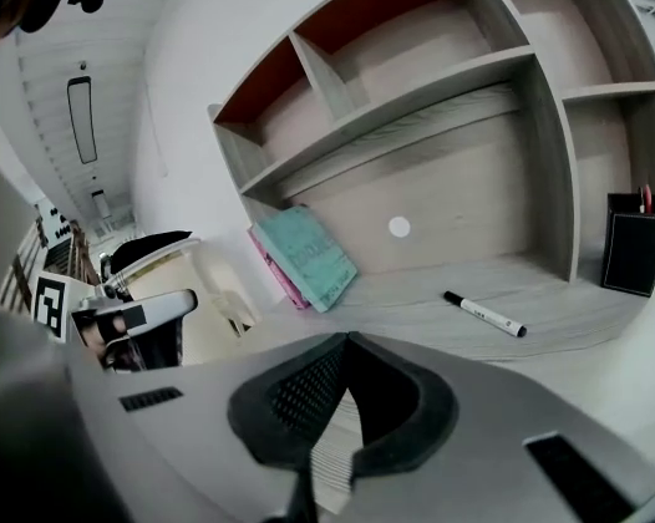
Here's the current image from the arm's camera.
> How far is pixel (442, 270) from where the picture was taken in centimeters? Digits only.
37.0
> Work out how far pixel (338, 417) is from the camera's viewpoint. Answer in centimeters. Digits only.
20.3
> distance camera pixel (457, 107)
Answer in centimeters. Digits only.
21.5
> Depth to pixel (353, 324), please. Answer in centimeters. Digits only.
35.7
